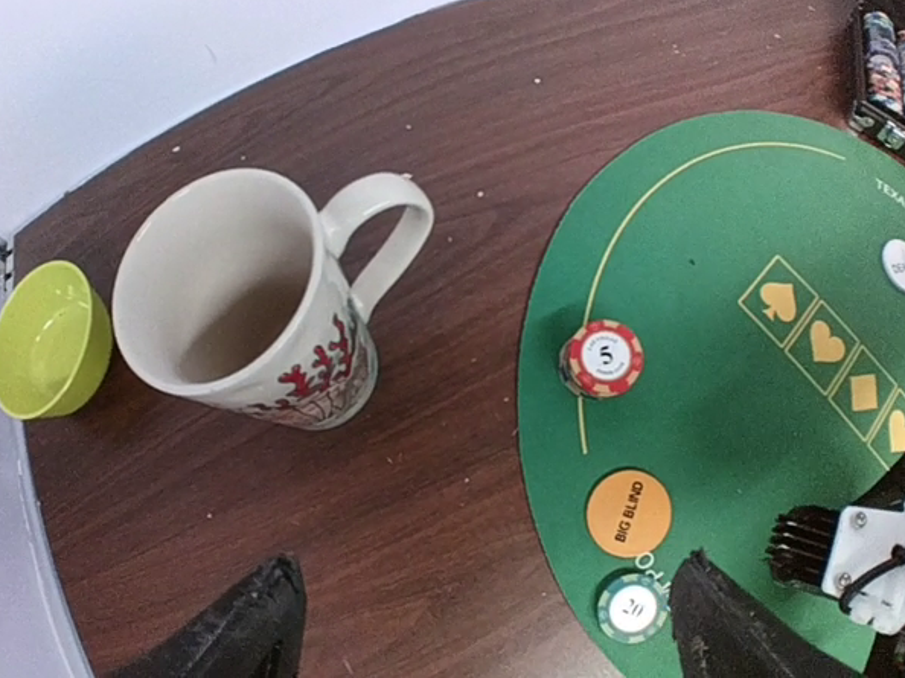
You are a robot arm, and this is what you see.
**Question:** How far forward, along the gripper's axis, is the mug from the tips of the jaws in mm? Digits only.
**Answer:** 160

**Question:** What distance lies between the orange round plastic button disc and the tips of the gripper in mm? Digits only.
**Answer:** 193

**Question:** How far do I shift left or right to line up with the mug in mm?
**Answer:** 129 left

